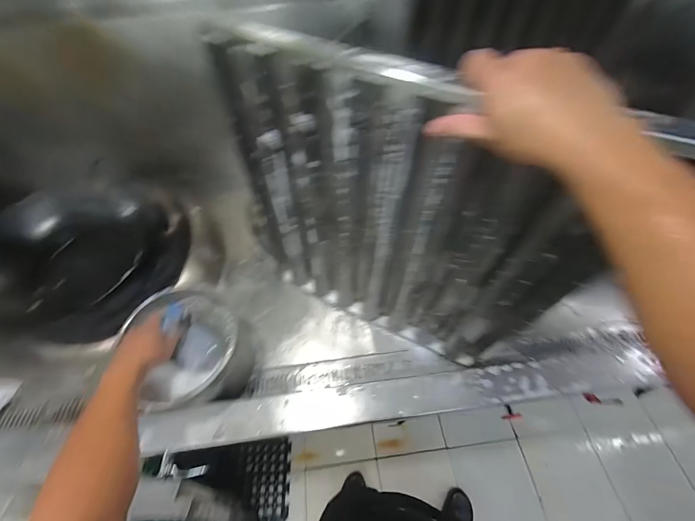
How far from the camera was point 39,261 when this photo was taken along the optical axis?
741 mm

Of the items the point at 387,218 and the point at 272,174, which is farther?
the point at 272,174

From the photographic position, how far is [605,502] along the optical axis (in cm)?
114.6

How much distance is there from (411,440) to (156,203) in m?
1.28

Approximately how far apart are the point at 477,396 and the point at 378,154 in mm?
544

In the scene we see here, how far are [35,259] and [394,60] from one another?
957 millimetres

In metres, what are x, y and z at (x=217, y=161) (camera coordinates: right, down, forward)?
(-0.493, -0.377, 1.111)

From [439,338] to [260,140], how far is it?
1.943ft

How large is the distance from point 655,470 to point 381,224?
1365 millimetres

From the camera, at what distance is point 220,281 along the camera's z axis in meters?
0.85

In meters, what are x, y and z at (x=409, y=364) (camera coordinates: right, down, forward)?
(0.155, 0.261, 0.734)

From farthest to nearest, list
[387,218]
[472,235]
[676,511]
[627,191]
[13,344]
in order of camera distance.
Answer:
[676,511]
[13,344]
[387,218]
[472,235]
[627,191]

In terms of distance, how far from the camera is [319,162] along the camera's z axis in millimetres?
460

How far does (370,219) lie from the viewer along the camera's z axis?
1.602ft

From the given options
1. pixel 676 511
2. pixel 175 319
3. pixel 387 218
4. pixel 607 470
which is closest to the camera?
pixel 387 218

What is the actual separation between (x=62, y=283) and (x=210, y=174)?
0.58 metres

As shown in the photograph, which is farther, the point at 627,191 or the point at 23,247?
the point at 23,247

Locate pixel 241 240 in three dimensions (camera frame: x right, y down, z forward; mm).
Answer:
(-324, -60, 896)

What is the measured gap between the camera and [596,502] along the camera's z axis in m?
1.18

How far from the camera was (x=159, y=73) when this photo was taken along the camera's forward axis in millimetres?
879

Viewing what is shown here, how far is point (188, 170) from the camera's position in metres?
1.07

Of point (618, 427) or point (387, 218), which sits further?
point (618, 427)

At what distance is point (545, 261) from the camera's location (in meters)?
0.41
